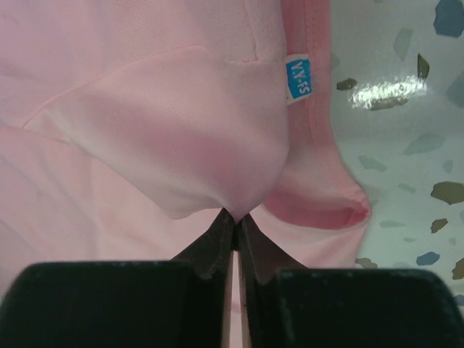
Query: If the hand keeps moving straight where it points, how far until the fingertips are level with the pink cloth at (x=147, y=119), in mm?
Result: Still 51 millimeters.
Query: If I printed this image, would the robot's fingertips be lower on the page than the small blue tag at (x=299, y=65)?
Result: Yes.
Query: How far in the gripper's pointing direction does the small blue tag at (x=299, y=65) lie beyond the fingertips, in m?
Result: 0.061 meters ahead.
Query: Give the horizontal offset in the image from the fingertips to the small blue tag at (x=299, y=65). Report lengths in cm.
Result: That's 3.4 centimeters right.
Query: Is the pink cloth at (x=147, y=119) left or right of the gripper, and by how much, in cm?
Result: Approximately 5.1 centimeters left.
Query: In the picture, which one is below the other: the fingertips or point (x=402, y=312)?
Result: Point (x=402, y=312) appears below the fingertips in the picture.
